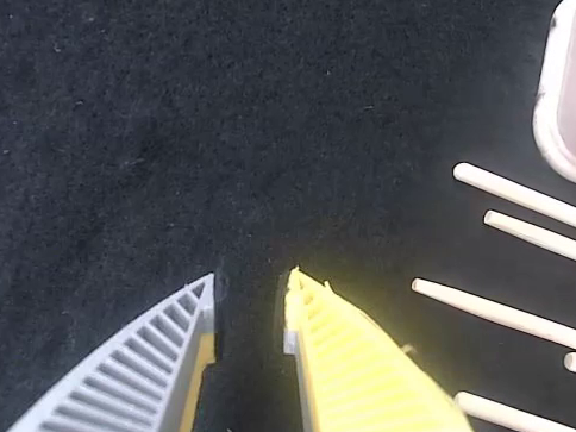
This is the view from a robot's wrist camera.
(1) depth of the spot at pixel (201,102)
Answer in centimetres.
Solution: 16.6 cm
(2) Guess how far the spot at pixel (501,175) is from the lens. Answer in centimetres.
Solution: 17.3 cm
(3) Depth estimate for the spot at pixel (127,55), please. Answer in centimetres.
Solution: 16.6 cm
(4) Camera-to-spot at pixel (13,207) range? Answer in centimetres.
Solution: 15.0 cm
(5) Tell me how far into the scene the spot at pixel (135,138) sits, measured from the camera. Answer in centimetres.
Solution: 16.0 cm
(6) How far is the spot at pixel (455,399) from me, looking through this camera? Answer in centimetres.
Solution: 15.5 cm
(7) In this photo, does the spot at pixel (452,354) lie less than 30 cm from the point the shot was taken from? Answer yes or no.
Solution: yes
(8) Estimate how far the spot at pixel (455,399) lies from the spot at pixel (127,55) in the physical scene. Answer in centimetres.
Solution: 14.0 cm
